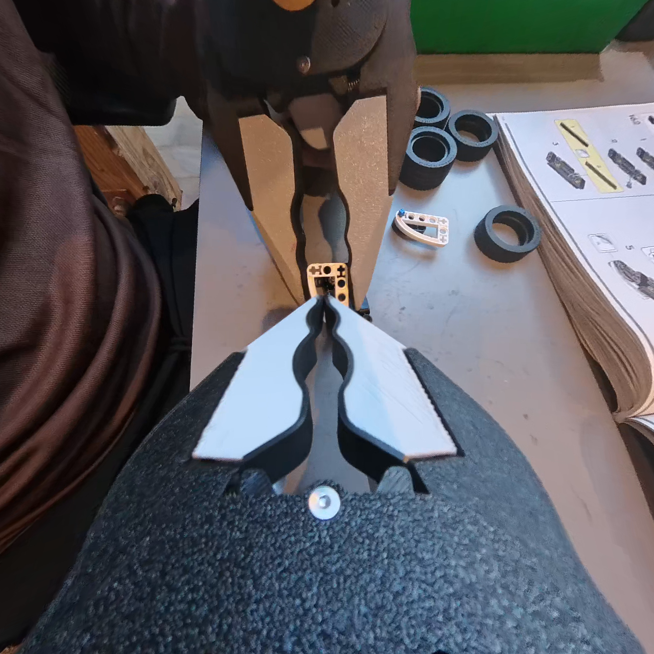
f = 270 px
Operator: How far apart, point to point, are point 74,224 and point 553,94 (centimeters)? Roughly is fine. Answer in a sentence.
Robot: The distance is about 43 centimeters.
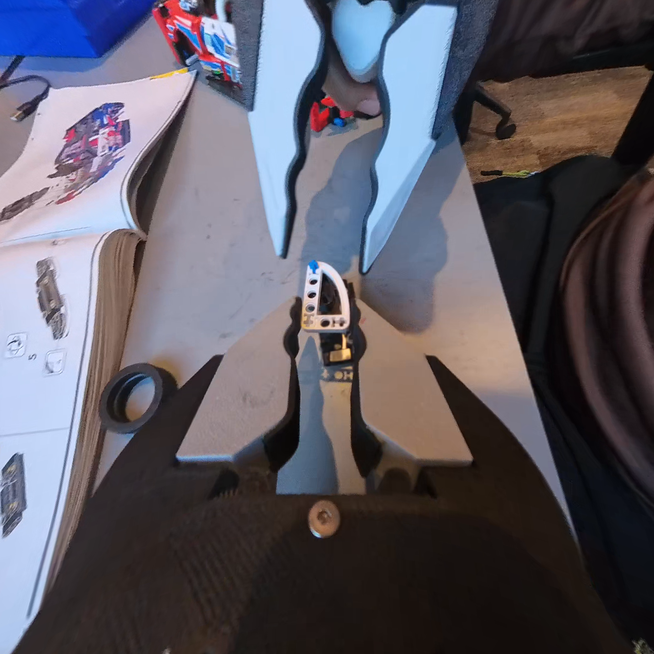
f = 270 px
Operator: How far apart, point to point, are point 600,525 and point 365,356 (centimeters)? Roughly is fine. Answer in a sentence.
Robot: The distance is about 25 centimeters.
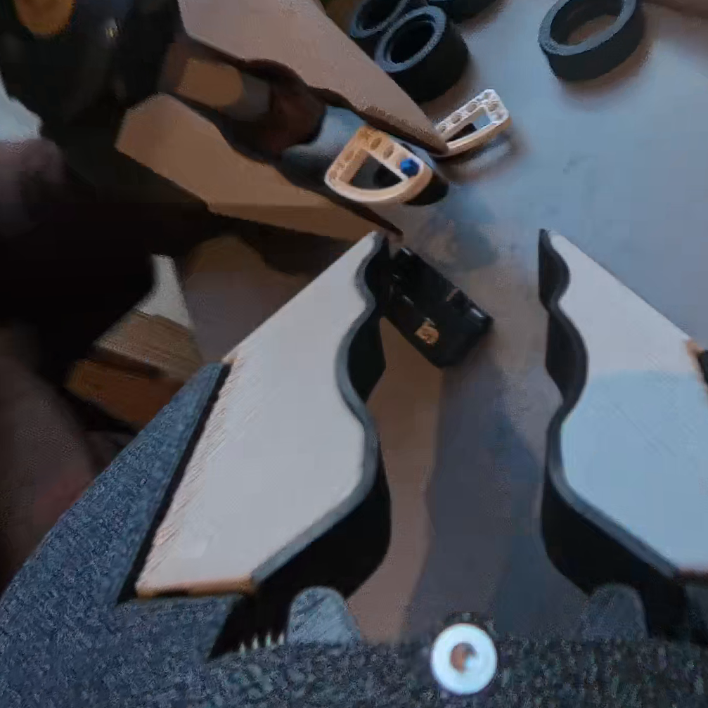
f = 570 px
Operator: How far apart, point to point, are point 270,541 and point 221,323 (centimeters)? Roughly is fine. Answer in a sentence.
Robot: The distance is about 24 centimeters.
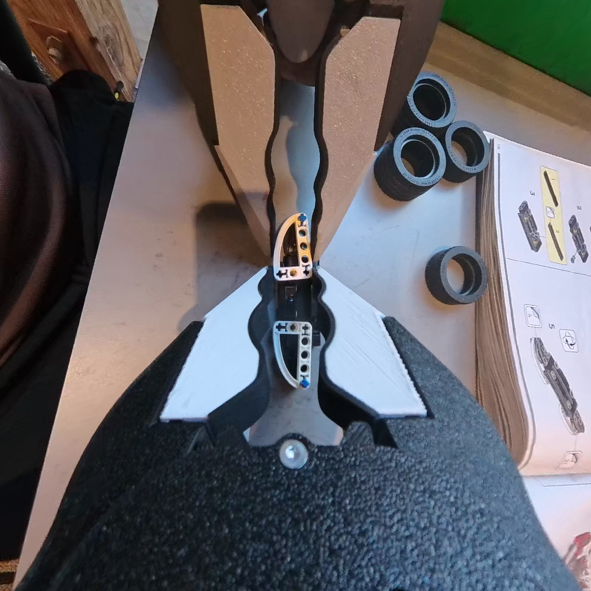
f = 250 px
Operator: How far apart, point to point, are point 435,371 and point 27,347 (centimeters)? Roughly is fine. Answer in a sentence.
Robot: The distance is about 28 centimeters.
